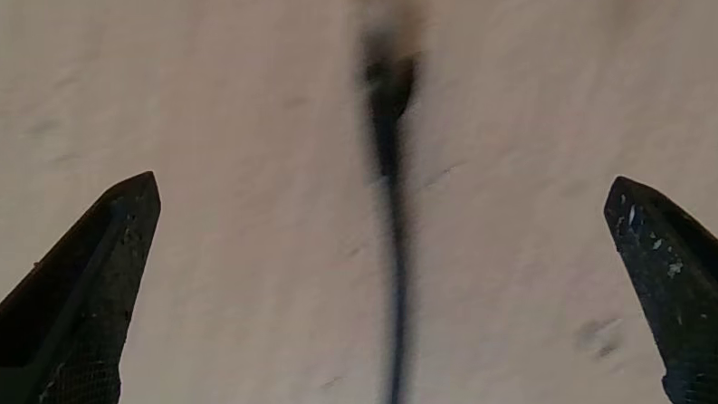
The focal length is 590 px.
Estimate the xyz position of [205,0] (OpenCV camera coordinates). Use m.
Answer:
(-0.039, -0.051, 0.148)

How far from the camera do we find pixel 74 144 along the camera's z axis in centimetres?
15.8

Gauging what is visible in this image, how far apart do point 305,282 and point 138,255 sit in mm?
67

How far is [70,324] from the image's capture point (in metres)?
0.076

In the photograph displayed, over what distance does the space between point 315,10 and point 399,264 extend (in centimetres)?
7.1

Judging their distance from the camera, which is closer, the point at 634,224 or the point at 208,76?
the point at 634,224

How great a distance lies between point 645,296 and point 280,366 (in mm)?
104

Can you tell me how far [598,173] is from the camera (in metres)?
0.157

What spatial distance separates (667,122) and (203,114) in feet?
0.392

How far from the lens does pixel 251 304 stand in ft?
0.548

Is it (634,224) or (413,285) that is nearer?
(634,224)

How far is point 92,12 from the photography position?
0.150 m

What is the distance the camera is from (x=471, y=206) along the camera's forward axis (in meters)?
0.160

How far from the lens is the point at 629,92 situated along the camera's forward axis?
0.151 metres

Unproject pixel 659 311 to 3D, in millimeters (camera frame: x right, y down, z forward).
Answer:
(50, 18, 101)

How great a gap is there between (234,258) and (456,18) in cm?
8.6

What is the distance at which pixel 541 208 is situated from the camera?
0.524 ft

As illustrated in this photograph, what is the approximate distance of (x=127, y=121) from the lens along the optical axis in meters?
0.156

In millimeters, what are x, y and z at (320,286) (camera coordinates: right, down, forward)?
(-11, 24, 166)
